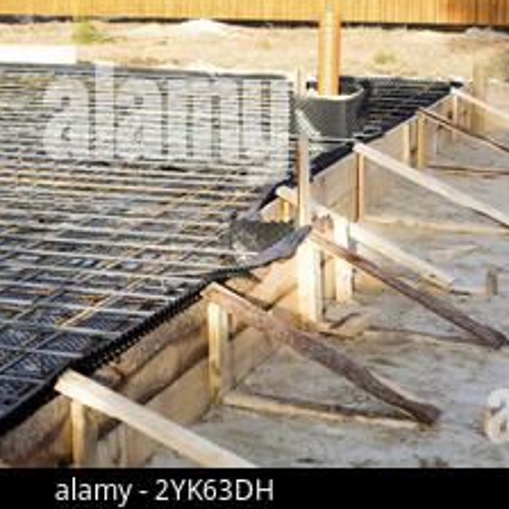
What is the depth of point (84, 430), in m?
4.418
